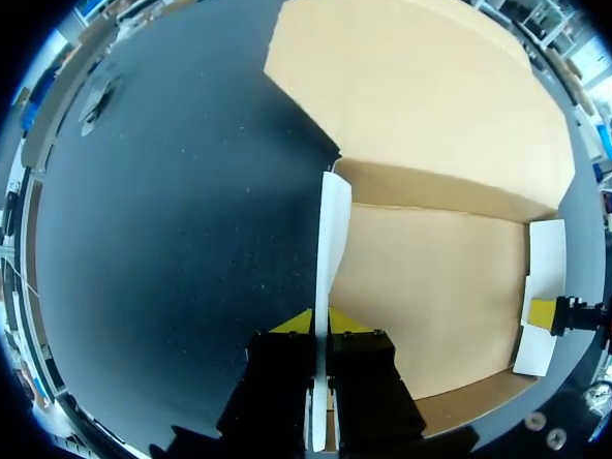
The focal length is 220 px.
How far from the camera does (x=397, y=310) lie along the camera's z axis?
0.113 metres

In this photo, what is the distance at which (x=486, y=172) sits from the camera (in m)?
0.125

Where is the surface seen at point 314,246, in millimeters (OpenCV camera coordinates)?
(5, 10, 123)

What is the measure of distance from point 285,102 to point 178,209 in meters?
0.106

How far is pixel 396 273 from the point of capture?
0.379ft

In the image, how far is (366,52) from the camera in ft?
0.474

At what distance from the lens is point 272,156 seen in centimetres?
13.2

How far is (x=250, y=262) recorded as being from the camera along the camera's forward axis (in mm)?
123

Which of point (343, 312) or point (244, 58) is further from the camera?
point (244, 58)

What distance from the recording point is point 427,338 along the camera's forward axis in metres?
0.109

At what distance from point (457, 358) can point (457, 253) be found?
0.251 ft

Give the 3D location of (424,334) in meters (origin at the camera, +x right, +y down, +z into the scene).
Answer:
(0.073, 0.065, 0.109)

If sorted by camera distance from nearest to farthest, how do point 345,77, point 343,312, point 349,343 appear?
point 349,343 < point 343,312 < point 345,77

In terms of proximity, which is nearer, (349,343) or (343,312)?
(349,343)

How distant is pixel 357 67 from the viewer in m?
0.137

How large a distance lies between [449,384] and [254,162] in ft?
0.683

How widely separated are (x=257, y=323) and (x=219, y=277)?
0.117ft

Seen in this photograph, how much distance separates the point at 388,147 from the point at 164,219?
158mm

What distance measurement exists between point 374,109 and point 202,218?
0.137 m

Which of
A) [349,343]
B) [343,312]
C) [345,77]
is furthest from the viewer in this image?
[345,77]

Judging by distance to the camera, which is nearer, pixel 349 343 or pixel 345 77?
pixel 349 343

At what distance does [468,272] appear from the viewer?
0.113 meters

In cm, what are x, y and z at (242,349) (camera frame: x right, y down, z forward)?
(-4.0, 7.4, 11.6)
